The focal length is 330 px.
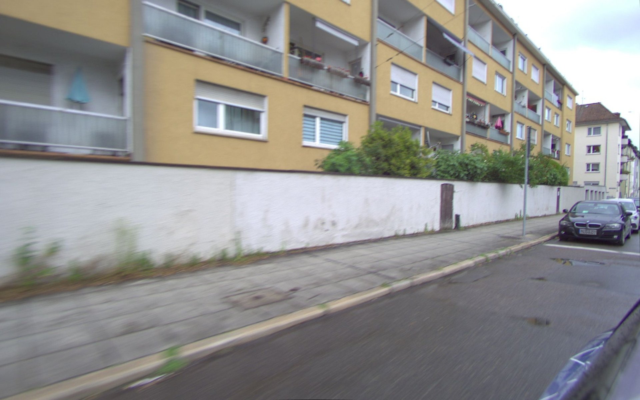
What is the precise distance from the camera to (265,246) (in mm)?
6892

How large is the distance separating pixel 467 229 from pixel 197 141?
10.2 m

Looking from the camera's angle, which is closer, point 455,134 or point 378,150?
point 378,150

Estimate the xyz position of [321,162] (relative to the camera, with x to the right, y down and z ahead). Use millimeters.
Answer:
(183, -949, 9793)

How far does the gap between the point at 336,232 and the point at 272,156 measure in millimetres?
3791

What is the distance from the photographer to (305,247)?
299 inches

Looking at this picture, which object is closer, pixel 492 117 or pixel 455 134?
pixel 455 134

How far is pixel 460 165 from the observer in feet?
44.1

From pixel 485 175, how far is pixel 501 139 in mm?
10866

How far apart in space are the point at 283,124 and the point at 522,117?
25779 millimetres

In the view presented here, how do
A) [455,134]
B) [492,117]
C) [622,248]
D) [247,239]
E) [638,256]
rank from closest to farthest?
[247,239] → [638,256] → [622,248] → [455,134] → [492,117]

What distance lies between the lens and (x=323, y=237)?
805cm

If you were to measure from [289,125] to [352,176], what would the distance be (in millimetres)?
3666

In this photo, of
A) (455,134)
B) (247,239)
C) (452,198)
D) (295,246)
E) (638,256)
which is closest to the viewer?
(247,239)

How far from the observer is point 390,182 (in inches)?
387

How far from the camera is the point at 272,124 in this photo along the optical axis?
10.8 meters

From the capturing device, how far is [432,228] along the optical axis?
11605mm

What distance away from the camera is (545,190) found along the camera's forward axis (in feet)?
70.4

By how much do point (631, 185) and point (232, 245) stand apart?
87216 millimetres

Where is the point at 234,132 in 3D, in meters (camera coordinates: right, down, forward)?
(-2.46, -1.86, 9.98)

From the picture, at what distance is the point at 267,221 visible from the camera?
6.91 m

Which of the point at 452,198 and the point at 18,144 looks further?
the point at 452,198

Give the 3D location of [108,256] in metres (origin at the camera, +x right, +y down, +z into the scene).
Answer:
(-3.10, 0.86, 4.94)
